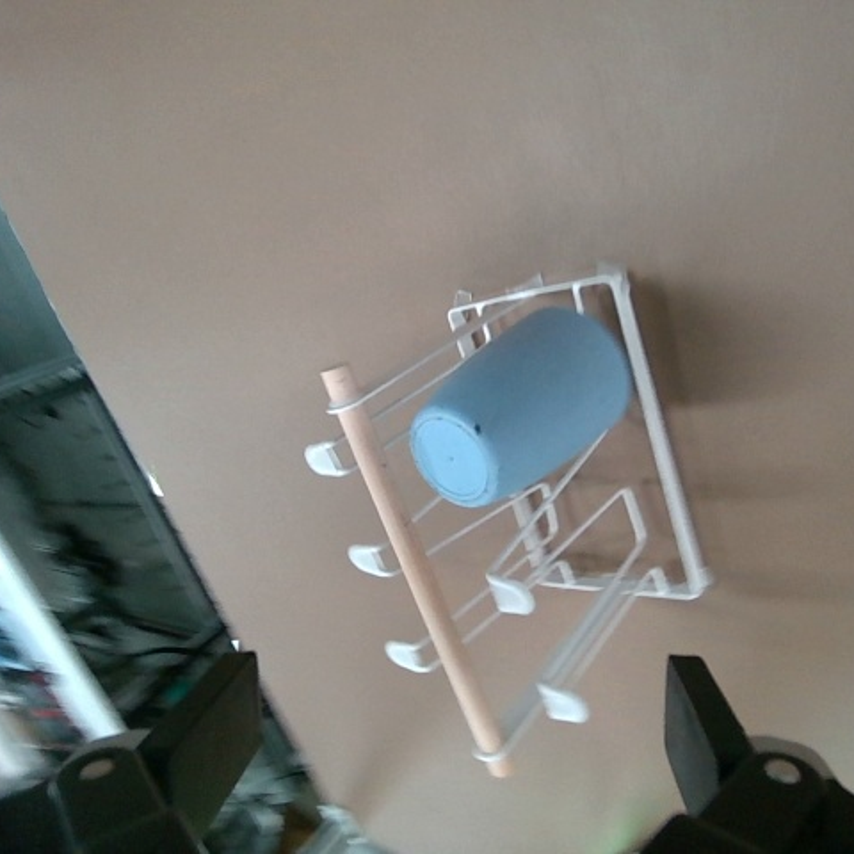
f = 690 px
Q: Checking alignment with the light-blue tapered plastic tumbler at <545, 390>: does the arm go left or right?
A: Hmm, right.
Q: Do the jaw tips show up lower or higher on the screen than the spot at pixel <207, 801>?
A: In the camera image, the jaw tips appear higher than the spot at pixel <207, 801>.
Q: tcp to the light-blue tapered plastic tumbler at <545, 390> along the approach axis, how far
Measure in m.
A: 0.163 meters from the fingertips.
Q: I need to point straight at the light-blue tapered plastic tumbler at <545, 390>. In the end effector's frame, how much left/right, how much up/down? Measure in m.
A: Shift 0.028 meters right and 0.069 meters up.
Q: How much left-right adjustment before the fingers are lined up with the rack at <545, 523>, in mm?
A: That's 41 millimeters right.
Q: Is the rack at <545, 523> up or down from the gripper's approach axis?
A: You'd move down.
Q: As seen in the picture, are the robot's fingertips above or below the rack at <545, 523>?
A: The robot's fingertips appear below the rack at <545, 523> in the picture.
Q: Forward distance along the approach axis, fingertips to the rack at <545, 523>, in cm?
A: Approximately 37.2 centimeters.
